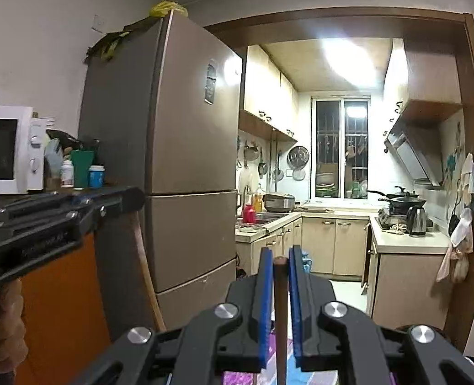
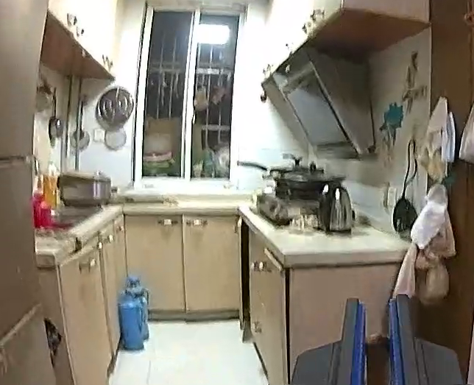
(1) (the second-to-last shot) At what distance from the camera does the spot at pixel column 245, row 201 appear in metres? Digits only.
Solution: 2.75
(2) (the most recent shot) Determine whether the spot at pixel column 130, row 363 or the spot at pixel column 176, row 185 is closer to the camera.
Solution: spot at pixel column 130, row 363
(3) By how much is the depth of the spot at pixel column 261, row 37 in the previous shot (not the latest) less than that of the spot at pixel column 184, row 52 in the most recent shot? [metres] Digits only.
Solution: 1.77
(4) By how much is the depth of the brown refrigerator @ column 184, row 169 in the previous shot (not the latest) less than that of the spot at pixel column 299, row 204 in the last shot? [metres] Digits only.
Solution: 1.05
